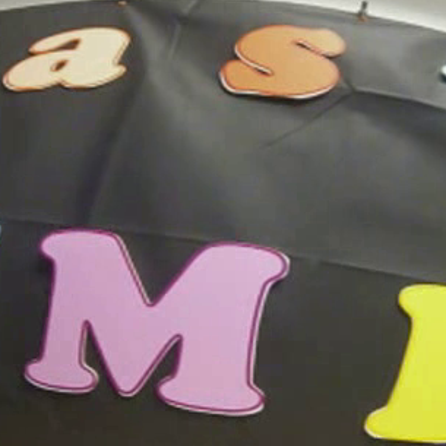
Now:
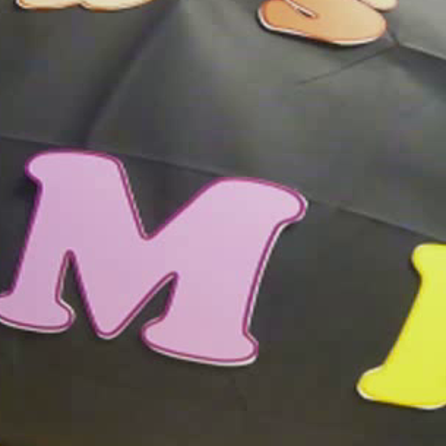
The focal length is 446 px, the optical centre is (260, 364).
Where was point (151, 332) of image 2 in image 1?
[166, 389]
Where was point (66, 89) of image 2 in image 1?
[62, 171]
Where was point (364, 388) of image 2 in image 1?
[372, 428]
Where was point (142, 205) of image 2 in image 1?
[143, 275]
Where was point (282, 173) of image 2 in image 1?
[264, 233]
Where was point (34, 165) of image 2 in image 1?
[46, 245]
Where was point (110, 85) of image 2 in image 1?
[100, 164]
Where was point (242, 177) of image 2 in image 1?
[227, 242]
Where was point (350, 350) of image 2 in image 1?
[352, 393]
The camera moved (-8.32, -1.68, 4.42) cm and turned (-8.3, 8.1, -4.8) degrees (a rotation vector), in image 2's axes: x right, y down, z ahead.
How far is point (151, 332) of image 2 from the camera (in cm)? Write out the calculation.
Match in image 1: (166, 389)
Lens distortion: too large to triangulate
Depth: about 57.9 cm
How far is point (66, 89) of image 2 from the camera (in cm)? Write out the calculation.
Match in image 1: (62, 171)
Lens distortion: too large to triangulate
Depth: about 43.8 cm
